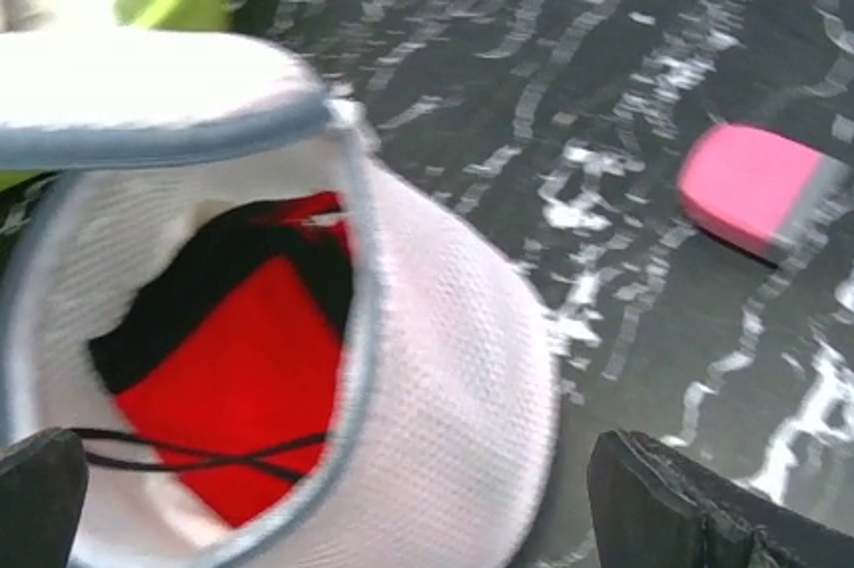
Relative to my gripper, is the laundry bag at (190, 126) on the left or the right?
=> Left
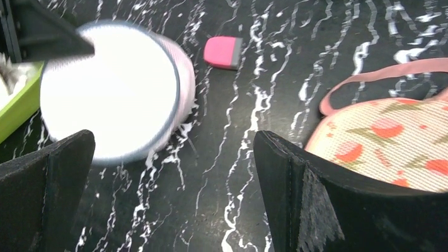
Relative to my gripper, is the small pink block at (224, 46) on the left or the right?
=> Right
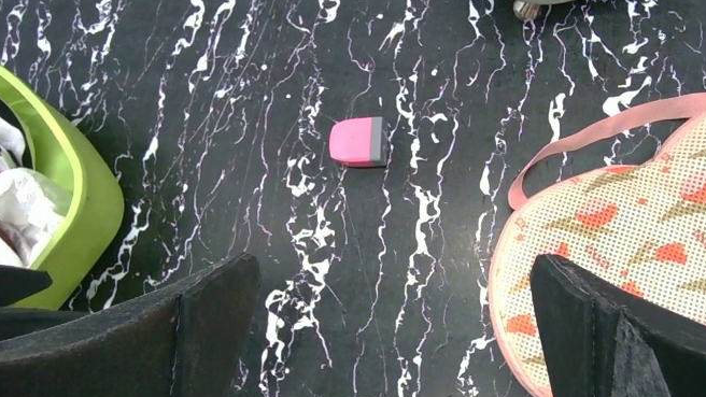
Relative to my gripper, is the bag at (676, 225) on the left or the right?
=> Right
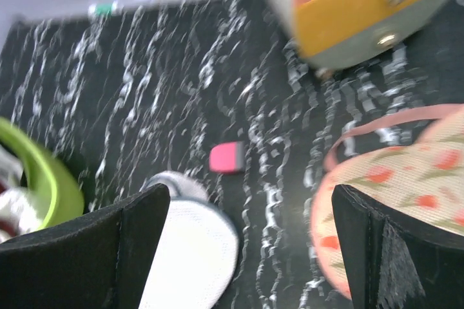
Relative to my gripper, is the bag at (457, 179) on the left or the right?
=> Right
